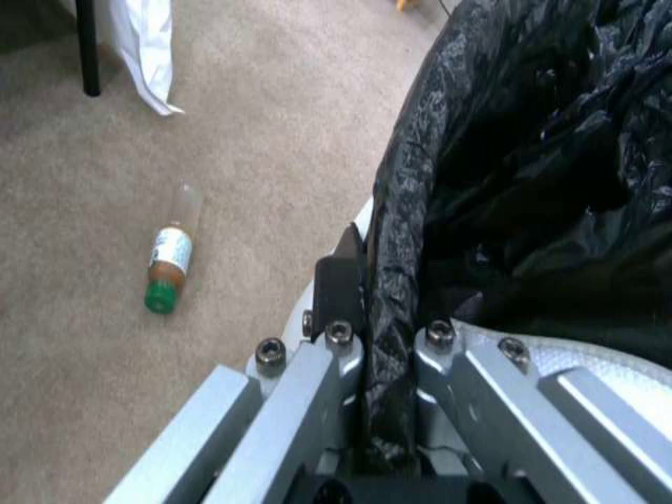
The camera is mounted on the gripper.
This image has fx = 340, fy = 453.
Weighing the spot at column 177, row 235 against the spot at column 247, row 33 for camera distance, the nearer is the spot at column 177, row 235.
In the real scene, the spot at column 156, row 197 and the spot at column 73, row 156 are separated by 0.128m, point to point.
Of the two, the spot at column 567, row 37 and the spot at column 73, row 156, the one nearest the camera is the spot at column 567, row 37.
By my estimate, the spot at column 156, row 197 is 0.570m from the camera.
